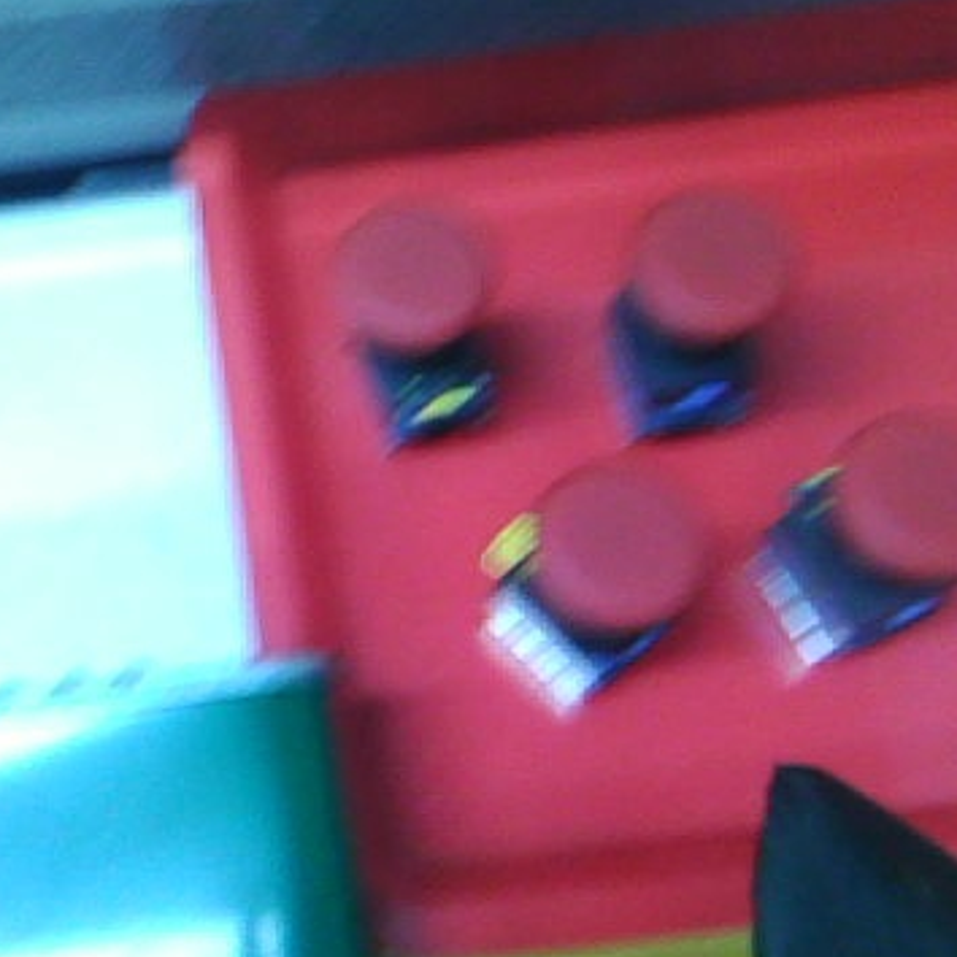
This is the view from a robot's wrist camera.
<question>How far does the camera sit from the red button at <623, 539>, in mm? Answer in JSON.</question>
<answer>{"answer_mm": 284}</answer>
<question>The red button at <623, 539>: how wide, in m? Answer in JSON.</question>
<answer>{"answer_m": 0.03}</answer>
